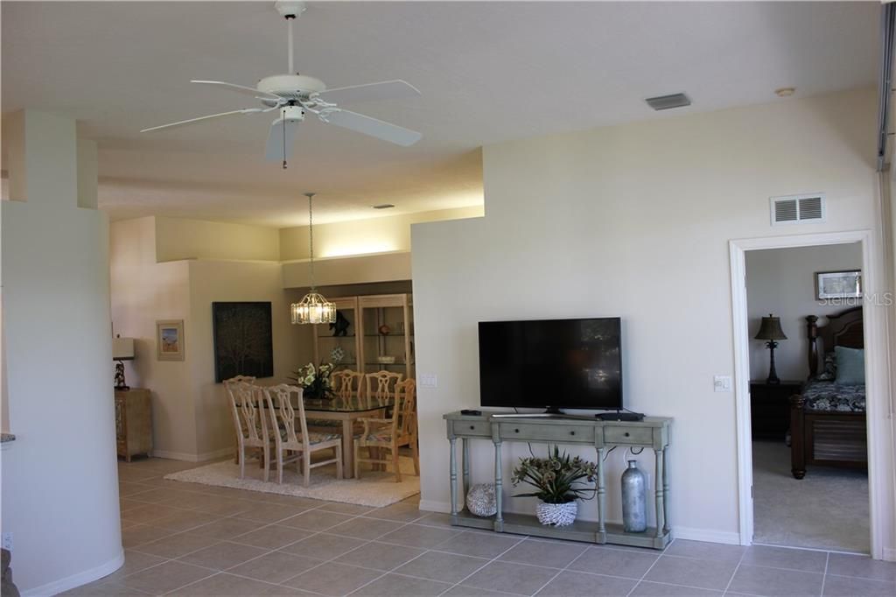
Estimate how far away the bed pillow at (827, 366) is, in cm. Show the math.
Edges: (828, 352), (827, 380)
Actual span ≈ 31.2 cm
Span in the image = √((828 − 827)² + (380 − 352)²) = 28 px
Focal length ≈ 750 px
Distance = focal length × actual span ÷ span in the image = 750 × 31.2 ÷ 28 = 835.7 cm
